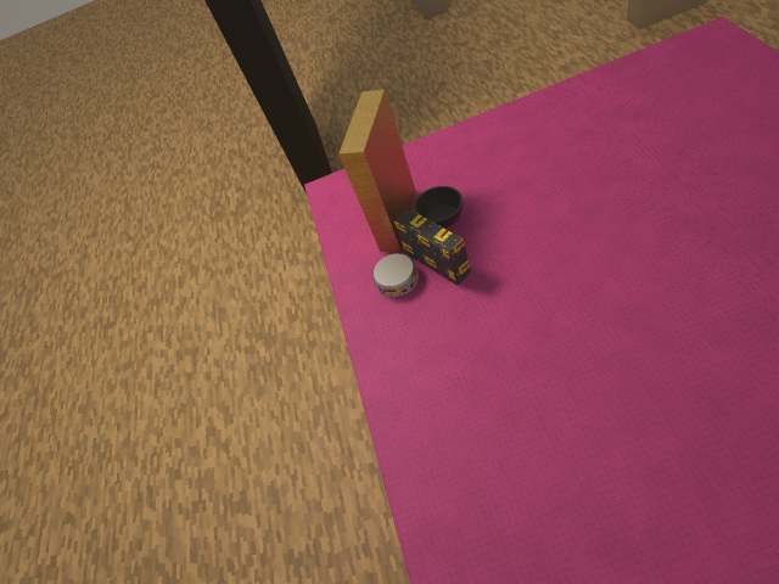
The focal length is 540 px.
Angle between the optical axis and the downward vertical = 39 deg
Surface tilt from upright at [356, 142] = 90 deg
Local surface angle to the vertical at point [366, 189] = 0 deg
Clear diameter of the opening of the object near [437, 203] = 4 inches
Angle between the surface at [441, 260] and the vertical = 0 deg
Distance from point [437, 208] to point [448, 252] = 9 inches
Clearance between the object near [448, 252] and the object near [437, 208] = 1 inch
